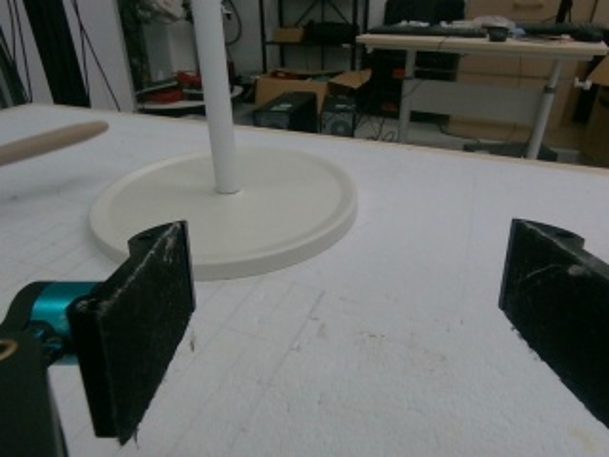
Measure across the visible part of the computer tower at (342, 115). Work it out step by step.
Real size ≈ 14.3 cm
Edge pixels: (322, 114), (354, 117)
Size in the image = √((354 - 322)² + (117 - 114)²) = 32 px
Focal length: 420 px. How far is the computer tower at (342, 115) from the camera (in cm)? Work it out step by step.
Distance from the camera = focal length × real size / size in the image = 420 × 14.3 / 32 = 187.7 cm
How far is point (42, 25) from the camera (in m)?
1.250
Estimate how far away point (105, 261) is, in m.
0.270
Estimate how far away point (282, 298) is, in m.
0.237
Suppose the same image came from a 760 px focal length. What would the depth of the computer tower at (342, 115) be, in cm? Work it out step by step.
Distance from the camera = focal length × real size / size in the image = 760 × 14.3 / 32 = 339.6 cm
